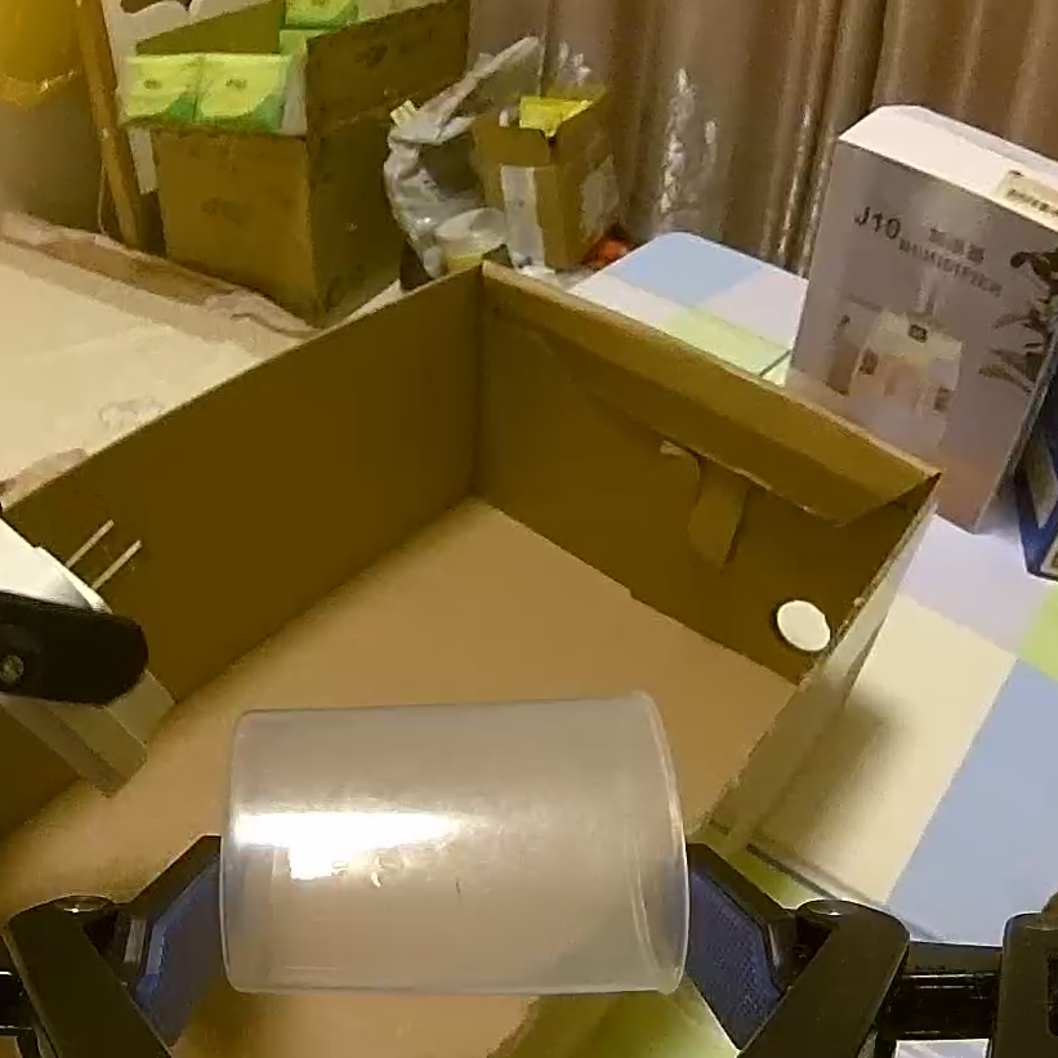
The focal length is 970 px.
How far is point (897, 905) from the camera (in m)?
0.329
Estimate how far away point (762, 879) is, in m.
0.340
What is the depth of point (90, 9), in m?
1.074
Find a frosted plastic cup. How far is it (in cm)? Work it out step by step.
Position in the image: (416, 846)
Endpoints: (222, 853), (684, 841)
Apparent size = sqrt((684 - 222)^2 + (853 - 841)^2) = 462 px
True size: about 6.3 cm
Depth = focal length * true size / apparent size = 970 * 6.3 / 462 = 13.2 cm
